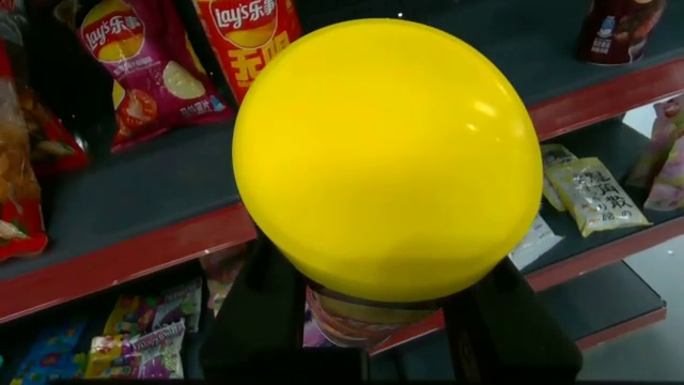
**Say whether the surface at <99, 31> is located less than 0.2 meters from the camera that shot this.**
nope

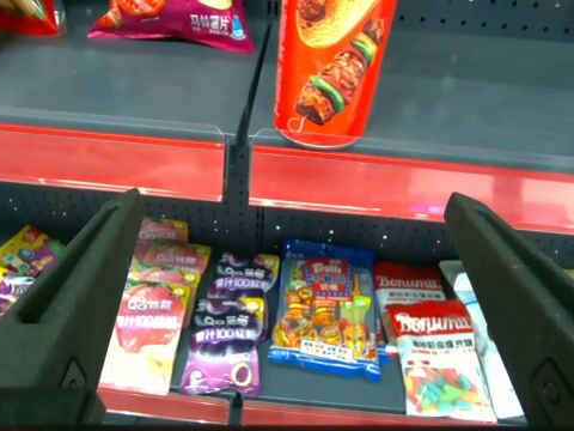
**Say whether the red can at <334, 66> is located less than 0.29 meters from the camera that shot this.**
yep

